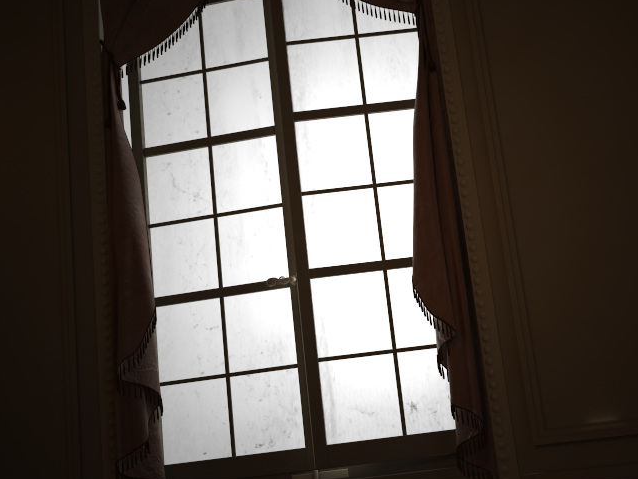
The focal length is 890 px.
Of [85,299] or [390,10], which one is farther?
[390,10]

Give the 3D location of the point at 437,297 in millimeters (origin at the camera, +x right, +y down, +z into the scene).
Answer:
(396, 194, 2946)

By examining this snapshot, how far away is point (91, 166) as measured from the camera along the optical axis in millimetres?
3419

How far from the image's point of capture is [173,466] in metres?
3.38

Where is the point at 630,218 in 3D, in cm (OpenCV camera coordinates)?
(99, -7, 276)

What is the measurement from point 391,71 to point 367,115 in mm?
207

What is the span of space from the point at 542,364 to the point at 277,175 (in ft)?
4.28

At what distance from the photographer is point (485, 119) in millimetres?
3045

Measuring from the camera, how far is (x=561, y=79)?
116 inches

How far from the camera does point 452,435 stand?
3.13 metres

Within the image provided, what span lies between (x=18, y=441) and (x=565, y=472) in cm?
187

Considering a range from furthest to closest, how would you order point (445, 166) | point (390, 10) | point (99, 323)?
point (390, 10)
point (99, 323)
point (445, 166)

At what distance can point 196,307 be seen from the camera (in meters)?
3.51

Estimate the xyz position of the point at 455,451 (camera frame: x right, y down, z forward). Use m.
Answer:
(0.48, 0.75, 3.11)

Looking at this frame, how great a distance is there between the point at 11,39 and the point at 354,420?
6.47 feet

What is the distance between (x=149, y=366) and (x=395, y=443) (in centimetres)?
91

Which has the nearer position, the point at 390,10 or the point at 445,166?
the point at 445,166

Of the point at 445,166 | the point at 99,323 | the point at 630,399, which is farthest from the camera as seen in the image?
the point at 99,323

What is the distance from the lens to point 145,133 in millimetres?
3713

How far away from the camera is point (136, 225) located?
10.7 ft

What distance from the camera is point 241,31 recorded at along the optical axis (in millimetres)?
3700

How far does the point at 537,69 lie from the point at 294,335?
1328mm

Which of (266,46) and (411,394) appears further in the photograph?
(266,46)
